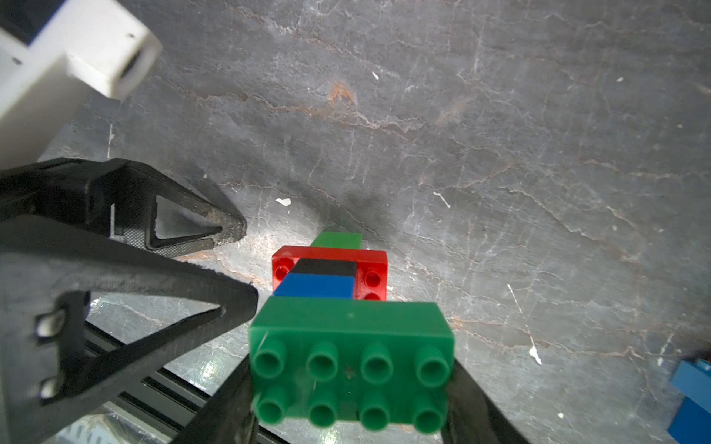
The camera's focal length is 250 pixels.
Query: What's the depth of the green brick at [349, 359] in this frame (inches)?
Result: around 3.0 inches
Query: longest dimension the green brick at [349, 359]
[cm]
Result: around 6.0 centimeters
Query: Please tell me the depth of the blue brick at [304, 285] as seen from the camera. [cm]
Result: around 10.4 centimeters
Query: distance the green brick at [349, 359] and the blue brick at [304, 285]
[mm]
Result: around 36 millimeters
